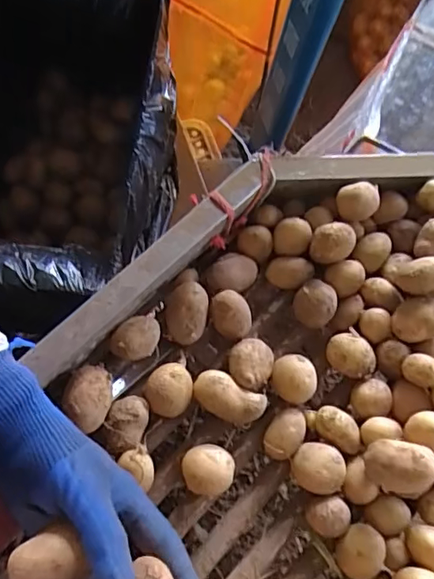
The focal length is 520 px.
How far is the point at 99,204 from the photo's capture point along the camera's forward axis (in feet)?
2.487

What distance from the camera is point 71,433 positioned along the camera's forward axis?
0.344 metres

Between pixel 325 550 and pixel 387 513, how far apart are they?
57mm

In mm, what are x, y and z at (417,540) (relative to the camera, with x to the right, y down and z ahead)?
(148, 186, 420)

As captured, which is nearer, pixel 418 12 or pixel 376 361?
pixel 376 361

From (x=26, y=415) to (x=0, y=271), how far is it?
0.220 meters

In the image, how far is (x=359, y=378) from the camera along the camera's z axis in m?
0.466

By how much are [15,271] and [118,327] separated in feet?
0.503

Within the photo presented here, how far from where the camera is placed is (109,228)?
0.747m

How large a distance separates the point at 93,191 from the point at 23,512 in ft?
1.696

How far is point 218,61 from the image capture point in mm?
1240

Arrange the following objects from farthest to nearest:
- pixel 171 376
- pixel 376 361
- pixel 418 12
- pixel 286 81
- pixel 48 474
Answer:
pixel 418 12
pixel 286 81
pixel 376 361
pixel 171 376
pixel 48 474

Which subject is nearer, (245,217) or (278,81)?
(245,217)

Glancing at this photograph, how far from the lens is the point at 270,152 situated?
495mm

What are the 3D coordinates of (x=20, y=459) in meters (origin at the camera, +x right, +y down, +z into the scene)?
(-0.126, 0.108, 0.330)

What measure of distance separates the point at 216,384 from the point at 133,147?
0.932 ft

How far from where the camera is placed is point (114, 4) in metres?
0.653

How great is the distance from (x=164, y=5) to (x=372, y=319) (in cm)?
46.0

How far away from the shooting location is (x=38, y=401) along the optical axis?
0.348 metres

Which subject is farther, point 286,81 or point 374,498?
point 286,81

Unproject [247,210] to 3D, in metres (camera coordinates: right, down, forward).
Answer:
(0.027, -0.075, 0.488)

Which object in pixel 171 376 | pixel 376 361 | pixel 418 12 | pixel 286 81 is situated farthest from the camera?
pixel 418 12

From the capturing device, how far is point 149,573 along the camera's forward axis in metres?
0.311
